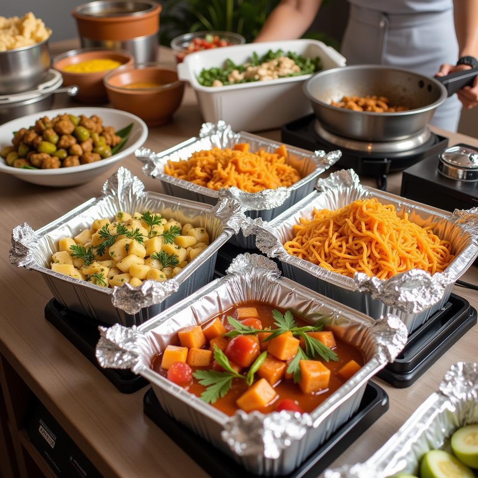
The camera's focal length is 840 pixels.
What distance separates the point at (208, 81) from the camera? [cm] 146.8
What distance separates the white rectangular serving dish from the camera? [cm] 140.3
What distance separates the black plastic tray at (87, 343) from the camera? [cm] 95.9
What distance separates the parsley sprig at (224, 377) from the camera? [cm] 85.1
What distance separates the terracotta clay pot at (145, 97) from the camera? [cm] 146.1
